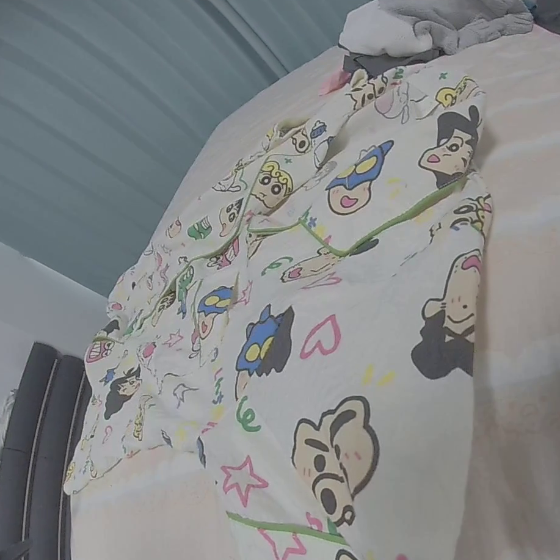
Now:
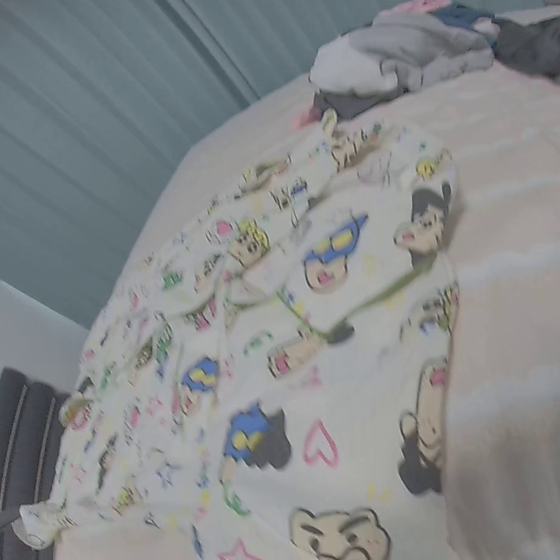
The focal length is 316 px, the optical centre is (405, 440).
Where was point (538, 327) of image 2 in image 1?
out of view
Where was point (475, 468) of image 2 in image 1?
[522, 441]
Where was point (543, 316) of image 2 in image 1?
out of view
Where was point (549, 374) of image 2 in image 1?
out of view
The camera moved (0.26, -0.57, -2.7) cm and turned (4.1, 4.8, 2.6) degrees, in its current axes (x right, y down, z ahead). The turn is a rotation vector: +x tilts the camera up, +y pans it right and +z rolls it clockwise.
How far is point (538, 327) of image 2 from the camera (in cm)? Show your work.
Match in image 1: out of view, so can't triangulate
Estimated depth: about 14.8 cm
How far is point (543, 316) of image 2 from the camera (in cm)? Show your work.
Match in image 1: out of view, so can't triangulate
Estimated depth: about 14.9 cm
